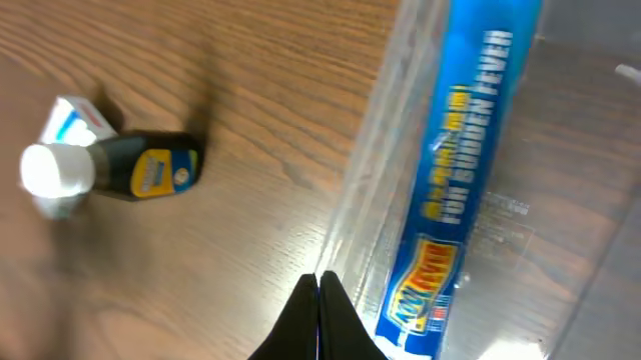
Depth of the blue box at pixel (466, 171) from the viewer, in metres? -> 0.137 meters
Does this frame include the container wall? -> yes
Find the distance between the surface at (64, 283) and the camera. Measure in metres. -> 0.358 meters
